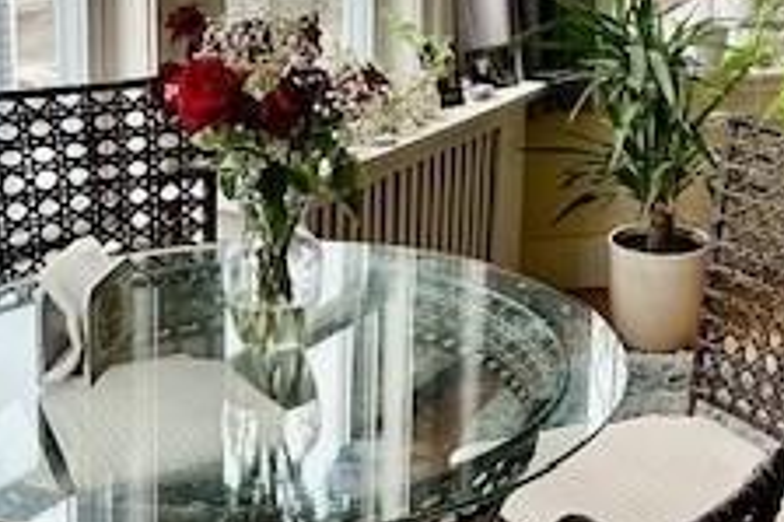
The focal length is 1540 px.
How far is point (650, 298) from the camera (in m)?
3.97
